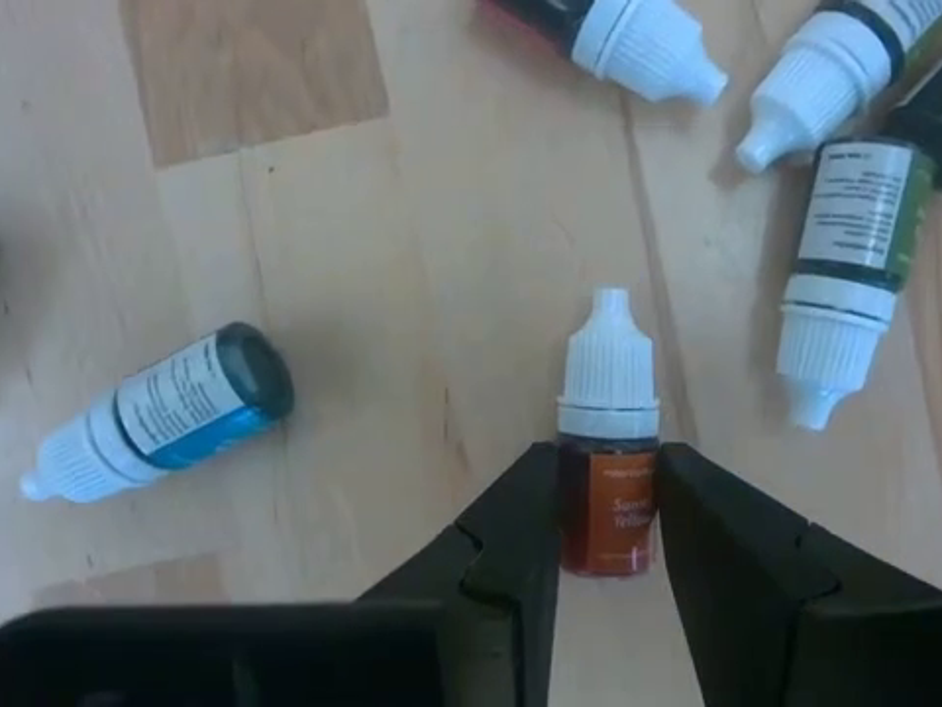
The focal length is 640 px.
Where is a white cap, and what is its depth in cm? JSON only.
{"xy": [609, 403], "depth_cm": 10.5}
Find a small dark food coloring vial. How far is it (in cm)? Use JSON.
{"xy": [212, 393], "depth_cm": 10.4}
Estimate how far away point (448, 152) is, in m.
0.119
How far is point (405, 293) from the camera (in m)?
0.121
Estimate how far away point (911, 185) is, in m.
0.100
